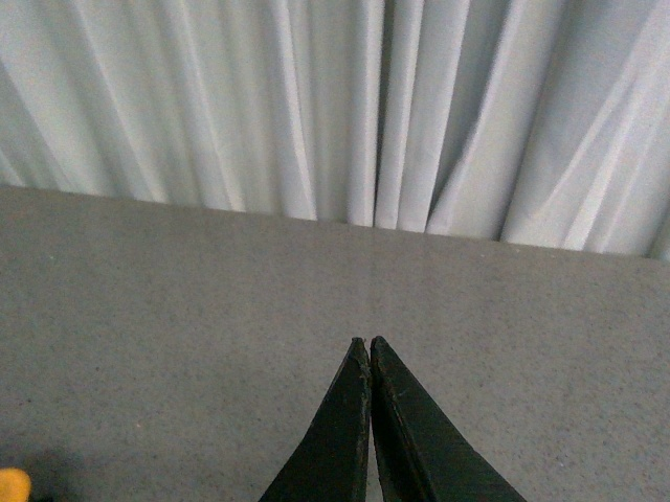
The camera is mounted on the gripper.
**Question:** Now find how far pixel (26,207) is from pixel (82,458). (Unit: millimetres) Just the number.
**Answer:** 524

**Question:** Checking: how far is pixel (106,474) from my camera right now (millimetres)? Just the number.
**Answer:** 314

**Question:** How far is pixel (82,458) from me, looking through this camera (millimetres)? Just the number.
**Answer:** 325

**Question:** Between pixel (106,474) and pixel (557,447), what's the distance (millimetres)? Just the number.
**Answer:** 349

